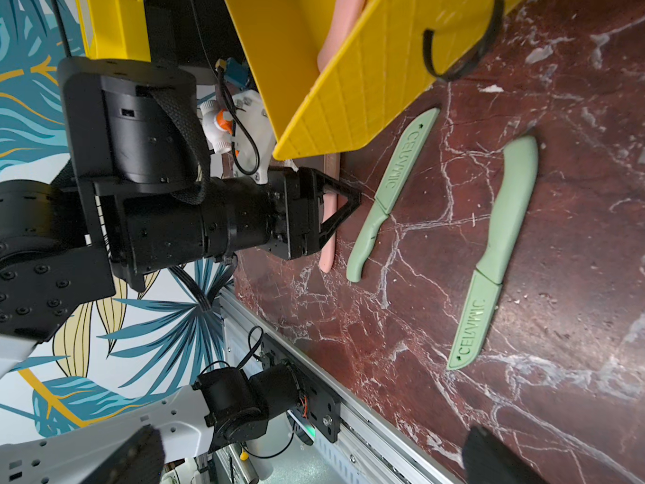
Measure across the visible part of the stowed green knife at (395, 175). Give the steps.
Physical span ≈ 16.3 cm
Edges: (347, 277), (426, 111)
Span in pixels = √((426 − 347)² + (277 − 111)²) = 184 px
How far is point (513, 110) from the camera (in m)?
0.198
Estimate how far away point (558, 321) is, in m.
0.200
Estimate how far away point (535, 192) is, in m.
0.197
